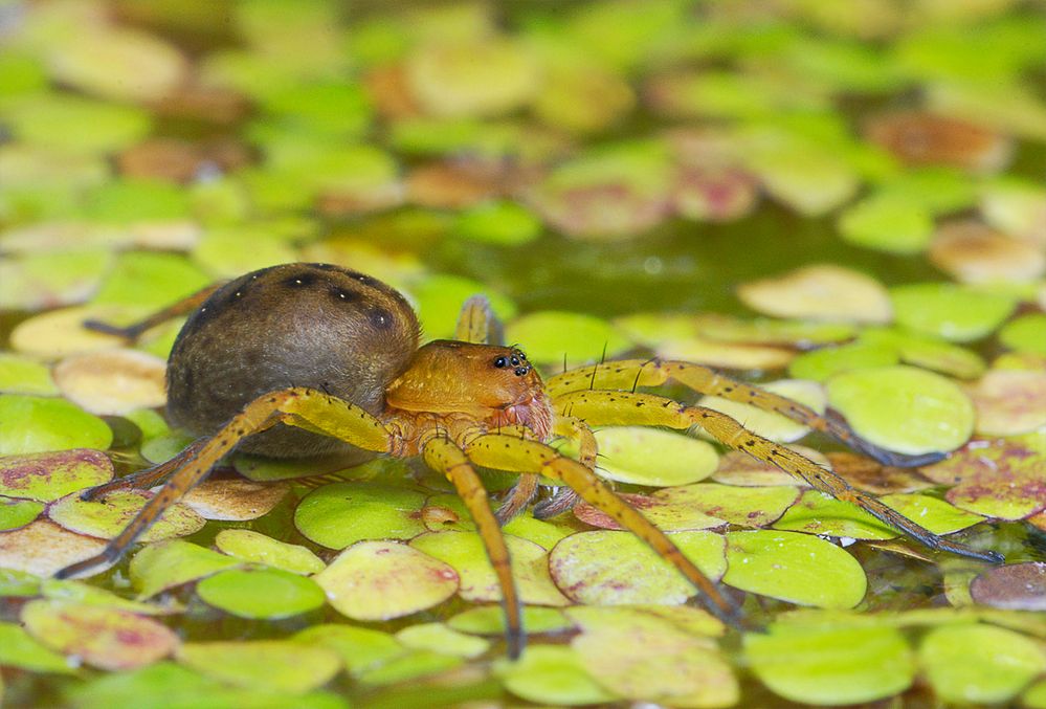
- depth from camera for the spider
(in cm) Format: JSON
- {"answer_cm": 9.2}
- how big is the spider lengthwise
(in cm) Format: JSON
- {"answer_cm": 4.6}
